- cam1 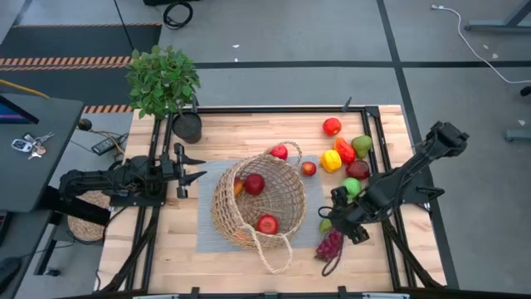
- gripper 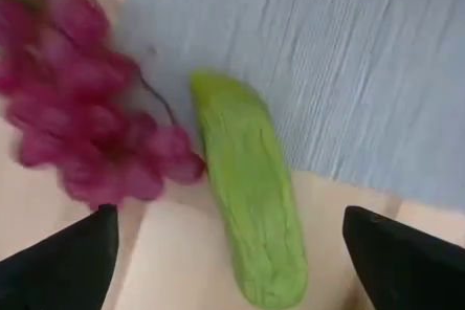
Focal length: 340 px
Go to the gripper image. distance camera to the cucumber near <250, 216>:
15.8 cm
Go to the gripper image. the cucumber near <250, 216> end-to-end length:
12.2 cm
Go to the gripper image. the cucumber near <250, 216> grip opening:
3.7 cm
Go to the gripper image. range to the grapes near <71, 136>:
14.5 cm
